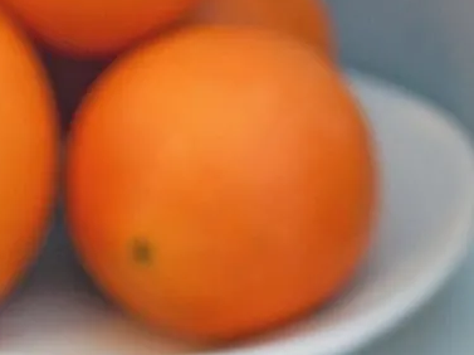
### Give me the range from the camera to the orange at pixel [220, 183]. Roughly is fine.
About 46cm.

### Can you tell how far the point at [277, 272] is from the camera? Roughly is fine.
About 47cm.

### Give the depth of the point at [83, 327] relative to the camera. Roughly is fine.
About 51cm.

